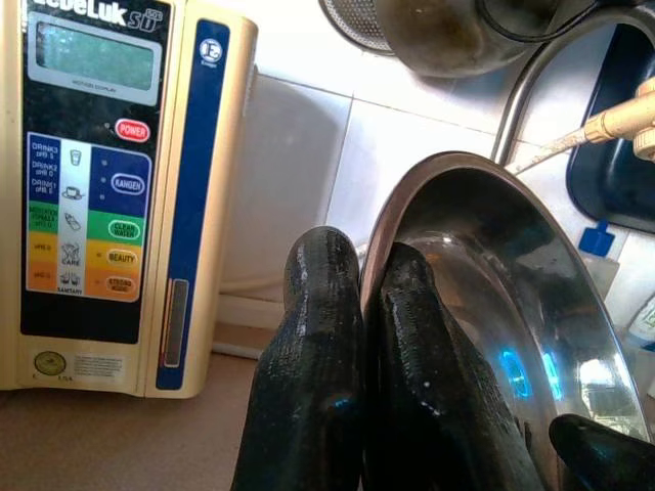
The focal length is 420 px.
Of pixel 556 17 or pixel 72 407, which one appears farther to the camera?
pixel 556 17

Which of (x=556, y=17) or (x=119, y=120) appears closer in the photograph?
(x=119, y=120)

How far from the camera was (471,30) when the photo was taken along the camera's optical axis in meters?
0.361

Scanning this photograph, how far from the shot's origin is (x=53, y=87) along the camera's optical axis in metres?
0.239

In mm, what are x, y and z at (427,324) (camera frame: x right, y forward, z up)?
(16, 68, -13)

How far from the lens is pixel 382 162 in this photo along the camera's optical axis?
0.471 m

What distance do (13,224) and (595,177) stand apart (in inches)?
21.87

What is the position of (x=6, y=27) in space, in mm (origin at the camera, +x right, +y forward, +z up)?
(-179, 227, 122)

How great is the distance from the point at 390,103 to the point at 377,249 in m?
0.401

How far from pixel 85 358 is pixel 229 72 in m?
0.221

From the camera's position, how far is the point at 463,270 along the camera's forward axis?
19.4 centimetres

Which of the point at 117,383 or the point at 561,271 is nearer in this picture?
the point at 561,271

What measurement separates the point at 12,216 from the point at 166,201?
9.1 centimetres

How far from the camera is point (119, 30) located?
0.779 ft

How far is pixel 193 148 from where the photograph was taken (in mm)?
265

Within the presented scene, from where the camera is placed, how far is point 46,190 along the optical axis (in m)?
0.254

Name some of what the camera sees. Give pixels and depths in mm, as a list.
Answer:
- bowl [492,307]: 204 mm

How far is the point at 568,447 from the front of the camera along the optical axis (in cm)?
18.6
